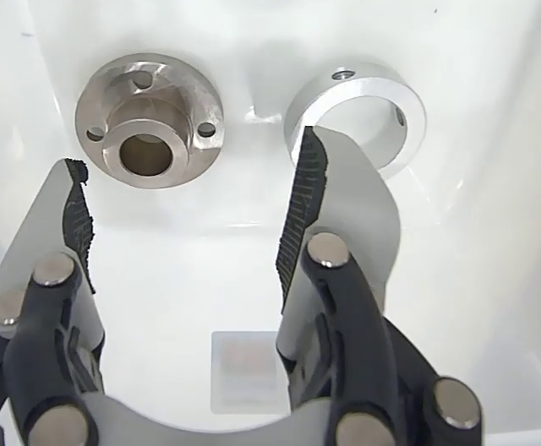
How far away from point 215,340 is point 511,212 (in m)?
0.156

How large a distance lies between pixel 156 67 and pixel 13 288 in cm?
8.3

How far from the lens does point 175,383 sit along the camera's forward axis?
0.311 meters

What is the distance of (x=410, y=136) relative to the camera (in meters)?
0.155

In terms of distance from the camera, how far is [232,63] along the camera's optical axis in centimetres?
13.9

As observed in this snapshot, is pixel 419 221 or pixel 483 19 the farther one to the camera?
pixel 419 221

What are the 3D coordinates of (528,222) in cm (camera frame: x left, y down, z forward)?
(-12.8, 0.0, 21.7)

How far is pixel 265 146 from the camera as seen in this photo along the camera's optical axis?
6.55 inches

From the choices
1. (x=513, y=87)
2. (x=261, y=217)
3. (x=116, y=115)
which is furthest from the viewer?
(x=261, y=217)

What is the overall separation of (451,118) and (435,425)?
0.417ft

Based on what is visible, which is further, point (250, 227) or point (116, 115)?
point (250, 227)

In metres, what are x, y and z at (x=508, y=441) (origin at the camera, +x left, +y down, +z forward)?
(-0.077, 0.072, 0.148)

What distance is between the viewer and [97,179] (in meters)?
0.170

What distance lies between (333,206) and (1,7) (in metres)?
0.123

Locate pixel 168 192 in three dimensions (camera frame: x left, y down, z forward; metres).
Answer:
(0.047, -0.012, 0.178)

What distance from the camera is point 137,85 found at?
0.132m

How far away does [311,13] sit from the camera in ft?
0.426

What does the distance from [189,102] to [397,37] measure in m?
0.077

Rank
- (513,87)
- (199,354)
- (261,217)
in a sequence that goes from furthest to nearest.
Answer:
(199,354), (261,217), (513,87)

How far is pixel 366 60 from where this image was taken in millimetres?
144

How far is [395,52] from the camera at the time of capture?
0.470 feet

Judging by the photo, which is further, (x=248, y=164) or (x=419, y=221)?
(x=419, y=221)

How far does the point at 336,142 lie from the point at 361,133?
0.057m
